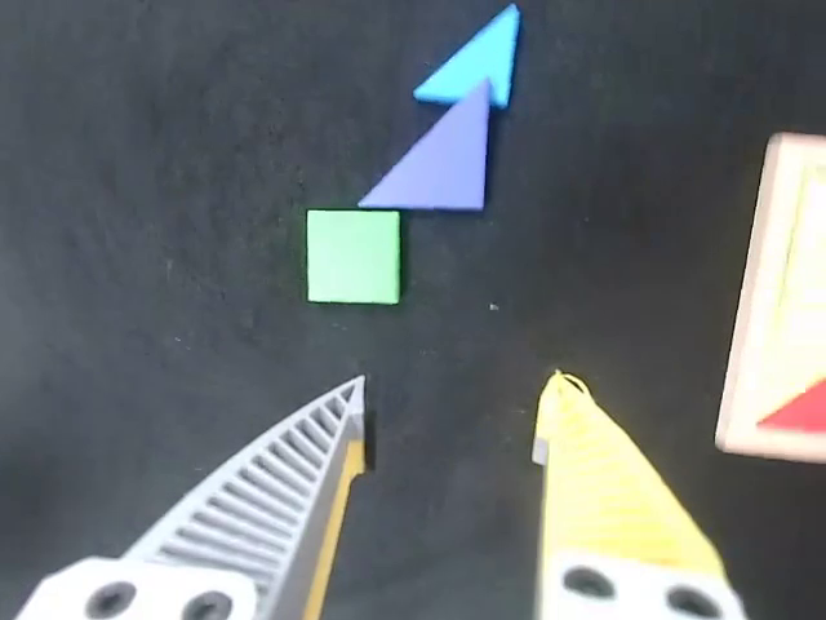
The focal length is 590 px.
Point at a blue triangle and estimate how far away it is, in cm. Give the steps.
Pixel: (478, 62)
Edges: (462, 48), (508, 99)
Span in pixels = sqrt((508 - 462)^2 + (99 - 48)^2) = 69 px
Real span: about 2.5 cm
Depth = focal length * real span / span in pixels = 590 * 2.5 / 69 = 21.4 cm
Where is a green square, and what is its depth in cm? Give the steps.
Pixel: (354, 257)
Edges: (306, 257), (400, 257)
Span in pixels = 400 - 306 = 94 px
Real span: about 3.6 cm
Depth = focal length * real span / span in pixels = 590 * 3.6 / 94 = 22.6 cm
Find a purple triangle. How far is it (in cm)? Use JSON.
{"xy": [443, 165], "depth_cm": 21.9}
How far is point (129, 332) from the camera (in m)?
0.245
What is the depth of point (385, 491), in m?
0.245
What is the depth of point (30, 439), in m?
0.256
